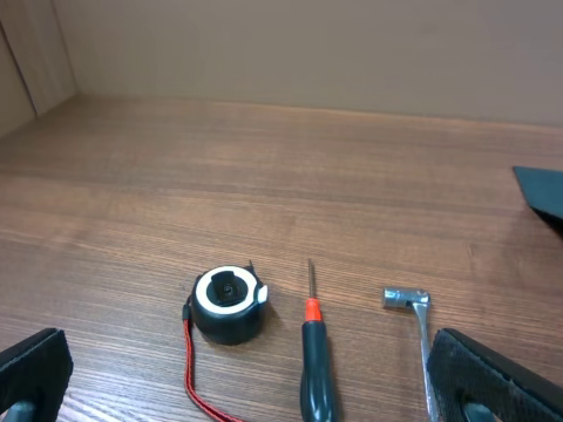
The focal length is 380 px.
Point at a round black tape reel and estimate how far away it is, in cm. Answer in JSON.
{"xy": [230, 292], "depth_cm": 27.2}
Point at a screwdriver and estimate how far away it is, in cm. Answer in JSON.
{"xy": [318, 403], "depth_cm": 22.1}
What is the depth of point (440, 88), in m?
0.540
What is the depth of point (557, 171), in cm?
43.6
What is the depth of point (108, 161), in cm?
50.1
